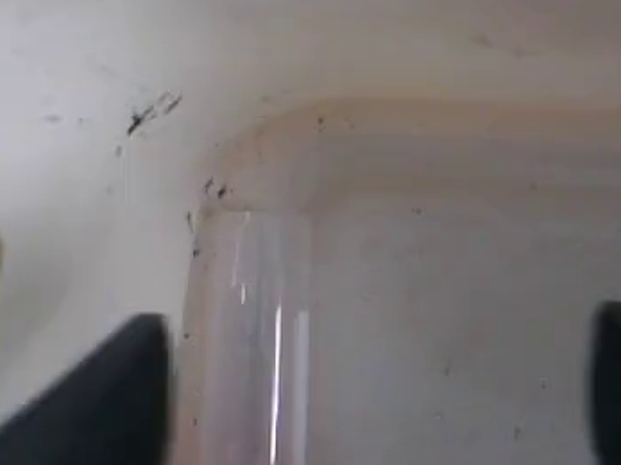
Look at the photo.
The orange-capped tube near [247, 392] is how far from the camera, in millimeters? I'd estimate 255 millimeters.
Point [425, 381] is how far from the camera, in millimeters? I'd estimate 242 millimeters.
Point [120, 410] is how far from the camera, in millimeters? I'd estimate 103 millimeters.
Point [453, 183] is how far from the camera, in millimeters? I'd estimate 242 millimeters.
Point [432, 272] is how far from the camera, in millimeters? I'd estimate 243 millimeters.
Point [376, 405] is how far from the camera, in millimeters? I'd estimate 246 millimeters.
